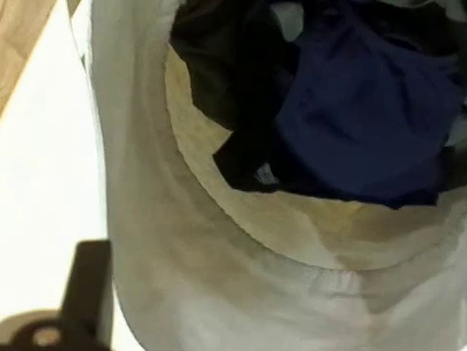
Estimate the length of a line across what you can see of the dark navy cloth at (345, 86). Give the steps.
Real size ≈ 20.5 cm
Edge pixels: (241, 65), (460, 110)
Size in the image = √((460 - 241)² + (110 - 65)²) = 224 px
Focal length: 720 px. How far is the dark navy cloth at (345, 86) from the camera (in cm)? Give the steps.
Distance = focal length × real size / size in the image = 720 × 20.5 / 224 = 65.9 cm
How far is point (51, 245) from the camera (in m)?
1.02
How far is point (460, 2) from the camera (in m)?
0.58
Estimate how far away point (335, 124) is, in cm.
66.3
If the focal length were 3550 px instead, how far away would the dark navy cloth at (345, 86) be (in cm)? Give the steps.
Distance = focal length × real size / size in the image = 3550 × 20.5 / 224 = 324.9 cm
